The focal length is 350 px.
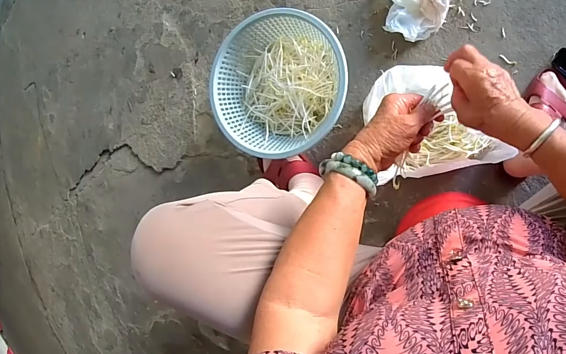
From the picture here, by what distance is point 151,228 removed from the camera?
1.289 feet

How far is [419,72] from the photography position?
0.560 m

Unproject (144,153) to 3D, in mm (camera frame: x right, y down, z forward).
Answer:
(-417, -64, 978)

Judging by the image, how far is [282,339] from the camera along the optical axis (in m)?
0.293

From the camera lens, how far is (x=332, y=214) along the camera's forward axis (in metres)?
0.363

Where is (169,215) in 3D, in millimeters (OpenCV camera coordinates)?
(-138, 45, 400)

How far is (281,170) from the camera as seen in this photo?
728 mm

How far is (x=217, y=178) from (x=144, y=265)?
508 mm

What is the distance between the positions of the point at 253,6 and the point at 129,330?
3.915 ft

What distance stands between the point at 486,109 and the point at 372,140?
0.134 m

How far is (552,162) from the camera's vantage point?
0.279 metres

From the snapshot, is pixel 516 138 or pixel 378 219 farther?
pixel 378 219

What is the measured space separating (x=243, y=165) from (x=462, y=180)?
1.635 ft

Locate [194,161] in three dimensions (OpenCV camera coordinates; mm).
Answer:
(-236, -38, 901)

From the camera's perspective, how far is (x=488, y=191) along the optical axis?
0.612 meters

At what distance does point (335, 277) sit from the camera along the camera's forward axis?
35.0cm

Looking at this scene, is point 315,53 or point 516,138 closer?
point 516,138

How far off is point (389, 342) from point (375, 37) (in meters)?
0.614

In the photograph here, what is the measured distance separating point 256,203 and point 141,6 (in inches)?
33.17

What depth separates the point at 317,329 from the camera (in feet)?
1.030
